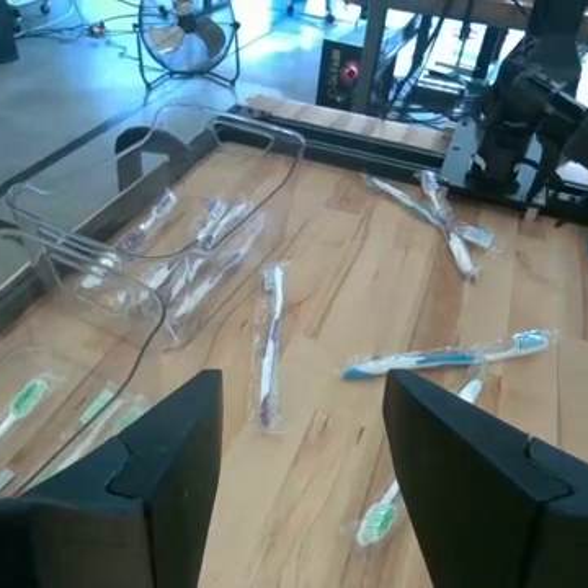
Given the gripper's current pointing direction, how far ahead of the fingertips is the toothbrush seen at (528, 342)?
1: 334 mm
2: 189 mm
1
State the lateral offset of the toothbrush seen at (528, 342) with respect to the gripper tips.
1: 224 mm to the right
2: 224 mm to the left
1
